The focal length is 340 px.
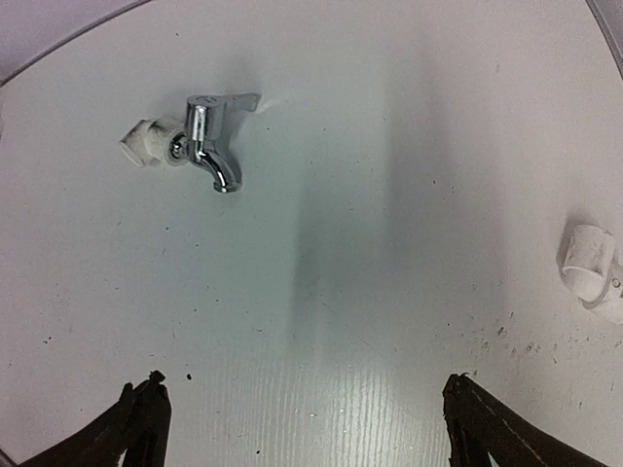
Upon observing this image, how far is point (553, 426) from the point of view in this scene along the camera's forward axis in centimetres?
16.6

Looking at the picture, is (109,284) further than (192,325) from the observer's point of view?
Yes

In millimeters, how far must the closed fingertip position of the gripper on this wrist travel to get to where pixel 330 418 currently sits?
142

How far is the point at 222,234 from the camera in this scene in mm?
258

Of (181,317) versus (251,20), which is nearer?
(181,317)

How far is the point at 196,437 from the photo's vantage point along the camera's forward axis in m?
0.23

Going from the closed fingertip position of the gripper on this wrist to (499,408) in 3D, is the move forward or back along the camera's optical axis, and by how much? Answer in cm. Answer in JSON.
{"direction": "back", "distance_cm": 2.4}

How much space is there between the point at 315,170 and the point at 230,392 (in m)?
0.18

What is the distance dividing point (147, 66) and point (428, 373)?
41.2 centimetres

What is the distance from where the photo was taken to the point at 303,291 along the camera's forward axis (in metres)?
0.23

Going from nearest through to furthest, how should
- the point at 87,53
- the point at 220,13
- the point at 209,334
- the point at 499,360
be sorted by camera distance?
the point at 499,360, the point at 209,334, the point at 220,13, the point at 87,53

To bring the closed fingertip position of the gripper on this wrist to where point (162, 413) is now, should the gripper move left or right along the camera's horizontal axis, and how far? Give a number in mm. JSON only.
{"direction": "left", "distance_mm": 50}

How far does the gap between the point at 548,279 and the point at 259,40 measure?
323mm

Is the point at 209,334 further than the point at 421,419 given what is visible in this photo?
Yes

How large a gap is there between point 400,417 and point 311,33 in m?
0.33

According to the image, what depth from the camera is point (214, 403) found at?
0.23m

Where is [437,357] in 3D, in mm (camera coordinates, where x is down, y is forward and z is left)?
(82, 201, -88)

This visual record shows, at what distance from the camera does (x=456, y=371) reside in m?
0.20

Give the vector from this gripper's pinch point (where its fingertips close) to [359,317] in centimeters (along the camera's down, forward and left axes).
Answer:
(0.5, 12.6, -3.5)

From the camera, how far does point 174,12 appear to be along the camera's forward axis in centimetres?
34.0

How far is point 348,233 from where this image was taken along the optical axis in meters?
0.23

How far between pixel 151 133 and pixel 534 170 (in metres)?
0.30

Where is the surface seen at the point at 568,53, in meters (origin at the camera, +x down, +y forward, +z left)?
(-0.162, 0.206, -0.237)

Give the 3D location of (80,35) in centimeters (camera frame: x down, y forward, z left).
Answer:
(-33.5, 40.9, 37.8)

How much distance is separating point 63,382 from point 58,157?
279mm

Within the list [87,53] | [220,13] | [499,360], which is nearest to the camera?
[499,360]

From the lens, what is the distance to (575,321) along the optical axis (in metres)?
0.18
